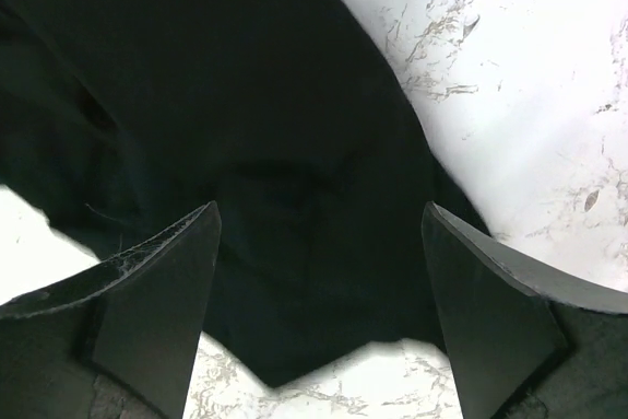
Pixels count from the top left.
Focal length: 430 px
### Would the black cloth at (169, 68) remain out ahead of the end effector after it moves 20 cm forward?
No

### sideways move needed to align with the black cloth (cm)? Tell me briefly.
8.6 cm to the left.

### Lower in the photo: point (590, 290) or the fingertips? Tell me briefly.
Point (590, 290) is lower in the photo.

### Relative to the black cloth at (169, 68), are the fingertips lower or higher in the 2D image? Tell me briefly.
In the 2D image, the fingertips appear lower than the black cloth at (169, 68).

